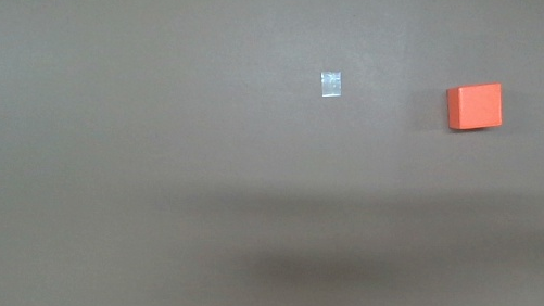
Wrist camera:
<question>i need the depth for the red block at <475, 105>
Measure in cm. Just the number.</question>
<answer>48.1</answer>
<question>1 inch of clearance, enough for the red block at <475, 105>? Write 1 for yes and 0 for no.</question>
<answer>0</answer>
